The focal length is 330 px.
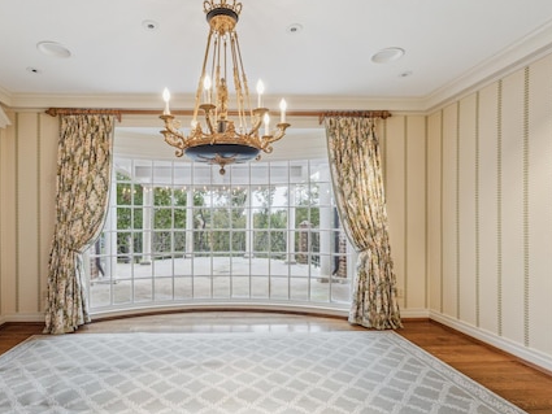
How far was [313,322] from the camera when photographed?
4.35m

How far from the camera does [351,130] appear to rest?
4.54 meters

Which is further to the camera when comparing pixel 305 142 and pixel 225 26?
pixel 305 142

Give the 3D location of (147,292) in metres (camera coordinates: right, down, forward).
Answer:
(-1.89, 1.25, 4.55)

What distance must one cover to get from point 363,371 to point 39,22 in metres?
3.92

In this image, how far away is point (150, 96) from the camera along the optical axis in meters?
3.97

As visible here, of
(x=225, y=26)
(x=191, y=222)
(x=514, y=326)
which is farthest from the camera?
(x=191, y=222)

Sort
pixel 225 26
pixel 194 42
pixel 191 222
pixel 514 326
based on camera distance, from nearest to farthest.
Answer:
pixel 225 26 < pixel 194 42 < pixel 514 326 < pixel 191 222

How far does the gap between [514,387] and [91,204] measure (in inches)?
176

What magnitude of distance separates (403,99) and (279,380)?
3735 mm

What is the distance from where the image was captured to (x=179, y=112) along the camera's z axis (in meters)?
4.17

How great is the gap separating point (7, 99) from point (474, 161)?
548 cm

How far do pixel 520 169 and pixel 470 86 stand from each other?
1.07m

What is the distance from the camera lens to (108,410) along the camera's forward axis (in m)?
2.07

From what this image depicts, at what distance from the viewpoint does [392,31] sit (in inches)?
119

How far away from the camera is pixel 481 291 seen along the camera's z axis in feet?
13.0

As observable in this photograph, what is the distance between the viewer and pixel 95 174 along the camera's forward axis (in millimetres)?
3852

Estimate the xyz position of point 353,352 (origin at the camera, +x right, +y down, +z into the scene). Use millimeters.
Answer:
(731, 1444, 3404)

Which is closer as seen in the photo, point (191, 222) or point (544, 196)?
point (544, 196)

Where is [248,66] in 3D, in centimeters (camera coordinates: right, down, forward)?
(-31, -141, 341)

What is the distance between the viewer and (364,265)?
4.40 meters

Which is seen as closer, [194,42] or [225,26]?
[225,26]

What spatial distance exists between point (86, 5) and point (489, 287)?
4.55 meters
